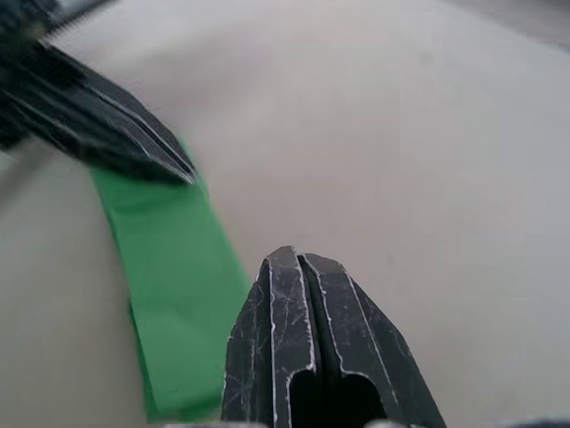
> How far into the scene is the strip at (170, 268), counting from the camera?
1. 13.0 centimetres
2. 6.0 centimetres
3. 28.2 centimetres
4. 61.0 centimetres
1
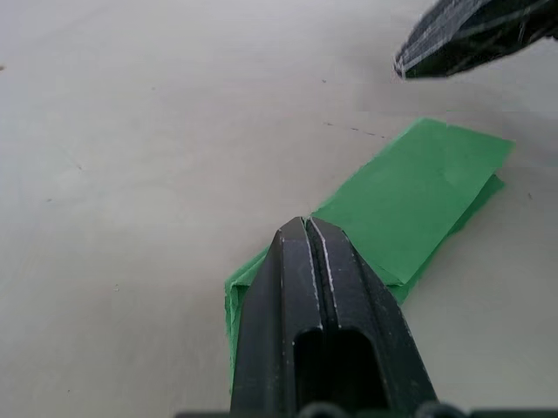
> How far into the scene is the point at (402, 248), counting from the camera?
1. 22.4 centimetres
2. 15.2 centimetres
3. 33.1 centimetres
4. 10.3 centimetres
4
